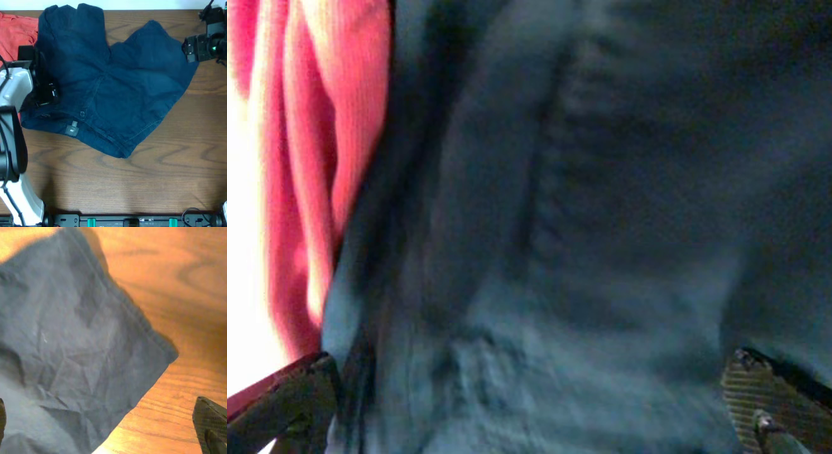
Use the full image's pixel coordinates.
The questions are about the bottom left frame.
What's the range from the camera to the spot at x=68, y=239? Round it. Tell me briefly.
The spot at x=68, y=239 sits about 30 cm away.

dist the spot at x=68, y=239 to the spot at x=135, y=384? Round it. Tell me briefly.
I get 23 cm.

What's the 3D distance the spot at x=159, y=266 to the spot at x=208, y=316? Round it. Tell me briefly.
9 cm or so.

